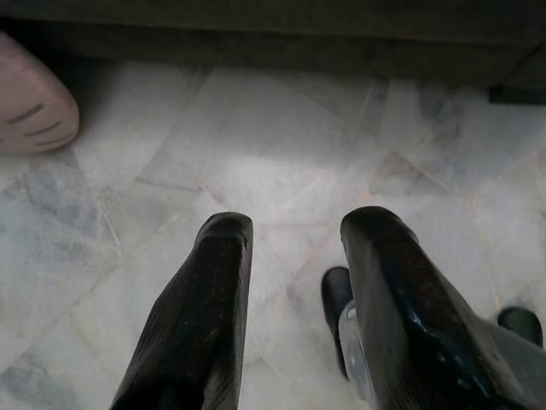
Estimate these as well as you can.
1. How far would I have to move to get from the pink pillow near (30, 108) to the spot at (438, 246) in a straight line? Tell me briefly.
Roughly 0.765 m.
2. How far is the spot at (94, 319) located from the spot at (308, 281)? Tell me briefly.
I get 0.430 m.
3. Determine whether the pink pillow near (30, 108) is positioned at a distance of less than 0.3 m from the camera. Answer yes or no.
No.
